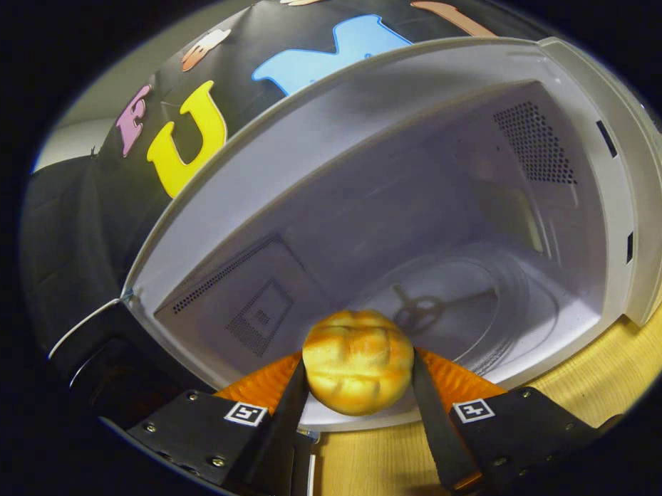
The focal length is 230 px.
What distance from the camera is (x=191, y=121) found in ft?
1.360

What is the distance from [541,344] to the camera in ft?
0.305

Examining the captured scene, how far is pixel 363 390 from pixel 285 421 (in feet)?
0.148

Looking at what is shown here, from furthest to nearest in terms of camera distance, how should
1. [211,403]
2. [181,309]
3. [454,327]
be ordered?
[454,327]
[181,309]
[211,403]

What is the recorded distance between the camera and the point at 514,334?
120 mm

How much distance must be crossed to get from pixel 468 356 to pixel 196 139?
2.130ft

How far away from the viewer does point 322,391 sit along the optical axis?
0.101 m

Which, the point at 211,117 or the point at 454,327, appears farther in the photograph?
the point at 211,117

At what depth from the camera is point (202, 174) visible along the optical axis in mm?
75

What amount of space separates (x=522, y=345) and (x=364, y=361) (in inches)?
4.51

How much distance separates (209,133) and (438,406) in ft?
1.971

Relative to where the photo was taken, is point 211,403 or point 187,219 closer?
point 211,403

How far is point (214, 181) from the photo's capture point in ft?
0.250

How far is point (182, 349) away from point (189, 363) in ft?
0.047

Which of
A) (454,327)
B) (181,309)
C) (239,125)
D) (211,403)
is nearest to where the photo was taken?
(211,403)

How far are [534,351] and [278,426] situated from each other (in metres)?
0.157

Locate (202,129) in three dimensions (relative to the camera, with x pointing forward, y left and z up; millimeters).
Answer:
(414, 309, 318)

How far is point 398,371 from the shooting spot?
0.102 m

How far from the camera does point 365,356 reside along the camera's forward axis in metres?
0.105

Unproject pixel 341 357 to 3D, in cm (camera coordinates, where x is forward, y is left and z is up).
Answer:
(10.8, -0.4, -6.4)

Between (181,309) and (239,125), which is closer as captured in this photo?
(181,309)

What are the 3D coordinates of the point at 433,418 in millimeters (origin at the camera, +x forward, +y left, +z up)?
(61, -38, -78)

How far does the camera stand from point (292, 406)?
82 millimetres
